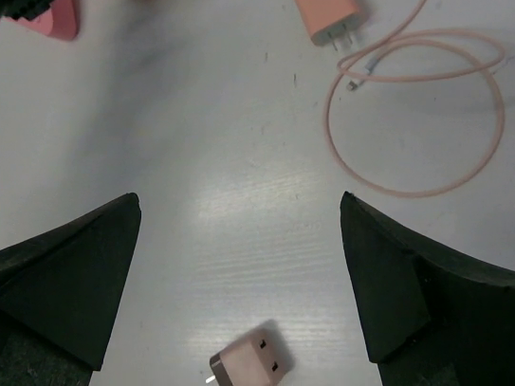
If the pink plug @ <327, 9> were shoved sideways into the small dusty-pink plug @ <248, 367>, which side of the pink plug @ <327, 9> would take the hit, right or left, as the camera sees it?

Left

Which sits closer to the frame's right border: the small dusty-pink plug @ <248, 367> or the pink plug @ <327, 9>?

The pink plug

